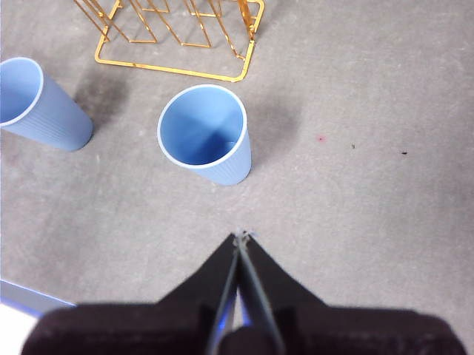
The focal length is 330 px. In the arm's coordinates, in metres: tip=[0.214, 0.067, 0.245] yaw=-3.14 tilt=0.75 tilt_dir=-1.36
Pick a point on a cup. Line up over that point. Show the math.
Cup: pixel (201, 132)
Spot straight below the gripper: (281, 279)
Gap right in the image ~ -0.080 m
Gap up in the image ~ 0.151 m
Image right, in the arm's axes = (cos(yaw), sin(yaw)) = (cos(-3.14), sin(-3.14)) = (-1.000, -0.002)
Image up, in the arm's axes = (-sin(yaw), cos(yaw)) = (0.002, -1.000)
Move = gap right * image right + gap up * image up = -0.080 * (-1.000, -0.002) + 0.151 * (0.002, -1.000) = (0.080, -0.151) m
Goal = tip + move = (0.214, 0.067) + (0.080, -0.151) = (0.294, -0.084) m
Length of the move = sqrt(0.080**2 + (-0.151)**2) = 0.171 m
Lined up before moving (within 0.02 m)? 0.171 >= 0.02, so no
